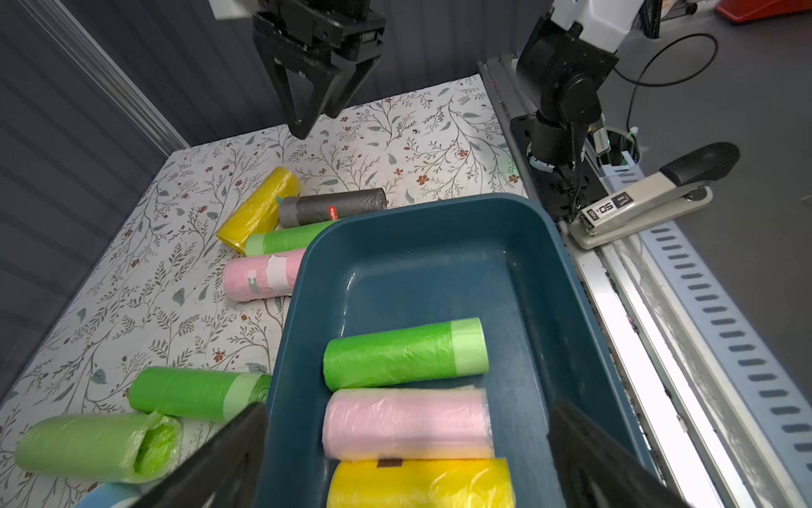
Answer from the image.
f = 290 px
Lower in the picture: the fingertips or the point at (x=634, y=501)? the point at (x=634, y=501)
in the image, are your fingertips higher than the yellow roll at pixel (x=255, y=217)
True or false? false
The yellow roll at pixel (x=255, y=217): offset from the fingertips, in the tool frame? left 210 millimetres, then down 51 millimetres, then forward 314 millimetres
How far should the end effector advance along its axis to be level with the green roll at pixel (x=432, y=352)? 117 millimetres
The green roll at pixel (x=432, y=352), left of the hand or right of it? right
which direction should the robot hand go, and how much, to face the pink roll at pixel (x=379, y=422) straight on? left 20 millimetres, then down 114 millimetres
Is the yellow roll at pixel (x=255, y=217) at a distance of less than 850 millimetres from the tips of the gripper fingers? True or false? true
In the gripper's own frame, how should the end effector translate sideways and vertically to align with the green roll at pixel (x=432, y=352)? right 23 millimetres, then down 91 millimetres
